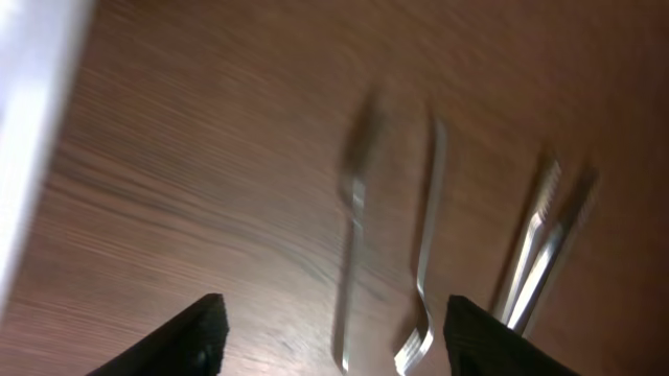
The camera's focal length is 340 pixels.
Along the gripper's own axes, the thin curved metal utensil at (416, 345) is offset from the fingertips by 3 in to the right, 6 in down and 5 in forward.
